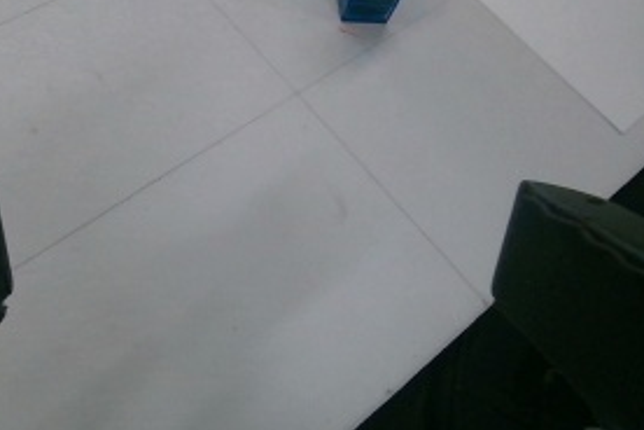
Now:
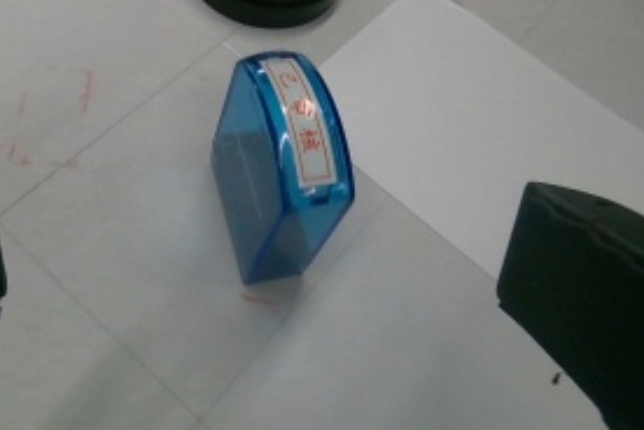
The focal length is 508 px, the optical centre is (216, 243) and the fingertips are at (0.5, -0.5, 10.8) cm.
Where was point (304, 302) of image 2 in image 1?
[386, 41]
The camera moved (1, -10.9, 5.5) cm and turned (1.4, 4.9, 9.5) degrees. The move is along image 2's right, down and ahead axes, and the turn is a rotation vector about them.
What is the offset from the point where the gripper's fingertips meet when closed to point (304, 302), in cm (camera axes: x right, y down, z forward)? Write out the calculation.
Same point in image 1: (386, 41)
Lens distortion: small
With the camera's turn undone = (386, 41) rotated by (-1.4, -4.9, -9.5) degrees = (305, 38)
Parallax in y = 38 - 302 = -264 px
Pixels from centre = 38 - 243 = -205 px
Depth = (focal length * move down - pixels from centre * move ahead) / parallax = (508 * (-10.9) - (-205) * 5.5) / (-264) = (-5537.2 - (-1127.5)) / (-264) = -4409.7 / (-264) = 16.7 cm
Right of the camera = (x - centre x) * depth / focal length = (304 - 216) * 16.7 / 508 = 2.9 cm
Down from the camera = (y - centre y) * depth / focal length = (302 - 243) * 16.7 / 508 = 1.9 cm
Offset = (right, down, depth) - fingertips = (2.9, 1.9, 16.7) - (0.5, -0.5, 10.8) = (2.4, 2.4, 5.9) cm
Would closing now pinch that exact spot? no
